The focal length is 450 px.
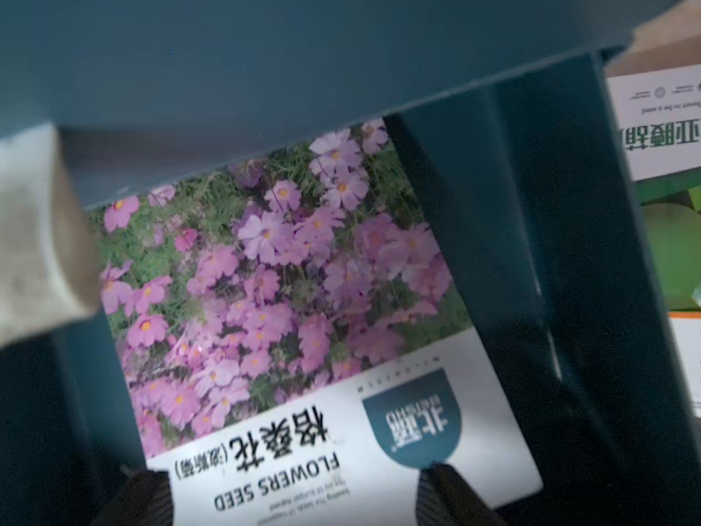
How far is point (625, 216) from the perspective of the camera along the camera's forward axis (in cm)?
10.6

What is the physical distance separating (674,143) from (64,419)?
11.36 inches

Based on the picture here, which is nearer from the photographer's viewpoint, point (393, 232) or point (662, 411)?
point (662, 411)

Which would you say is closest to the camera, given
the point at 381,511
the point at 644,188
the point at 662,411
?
the point at 662,411

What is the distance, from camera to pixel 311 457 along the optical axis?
5.47 inches

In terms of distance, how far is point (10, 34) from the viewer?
38 millimetres

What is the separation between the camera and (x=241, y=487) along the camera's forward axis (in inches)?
5.51

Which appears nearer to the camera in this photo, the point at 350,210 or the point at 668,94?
the point at 350,210

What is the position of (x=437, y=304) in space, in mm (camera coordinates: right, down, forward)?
(25, 12, 142)

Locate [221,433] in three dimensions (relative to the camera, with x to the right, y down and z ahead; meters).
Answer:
(-0.043, 0.052, 0.142)

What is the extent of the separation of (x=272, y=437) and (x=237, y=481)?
0.058 feet

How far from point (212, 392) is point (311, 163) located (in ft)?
0.26

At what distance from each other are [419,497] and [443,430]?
39 mm

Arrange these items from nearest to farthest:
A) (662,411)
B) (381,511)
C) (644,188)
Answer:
(662,411)
(381,511)
(644,188)

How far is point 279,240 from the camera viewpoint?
0.478 feet

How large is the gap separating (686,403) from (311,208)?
10.1cm

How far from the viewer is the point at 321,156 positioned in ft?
0.48

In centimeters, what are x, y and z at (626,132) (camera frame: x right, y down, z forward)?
(12.7, -5.7, 23.1)

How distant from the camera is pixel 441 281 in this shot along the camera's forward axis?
0.14 m

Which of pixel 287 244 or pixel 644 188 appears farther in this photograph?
pixel 644 188

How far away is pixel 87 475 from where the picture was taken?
166 mm

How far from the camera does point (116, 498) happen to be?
0.266ft

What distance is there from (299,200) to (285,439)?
0.07 meters
